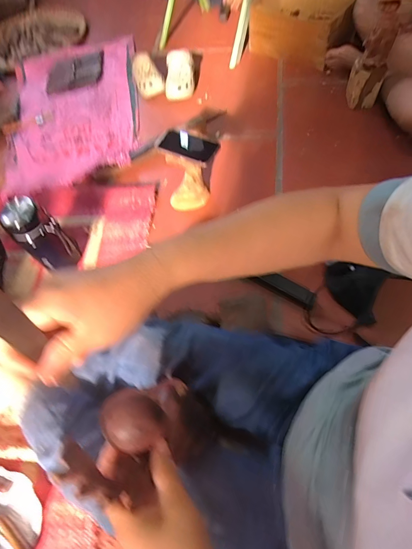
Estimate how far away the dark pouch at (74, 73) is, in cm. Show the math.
Endpoints: (47, 80), (103, 66)
True size ≈ 22.6 cm
Size in pixels = √((103 - 47)² + (80 - 66)²) = 58 px
Focal length ≈ 310 px
Depth = focal length · true size / size in pixels = 310 · 22.6 / 58 = 120.8 cm
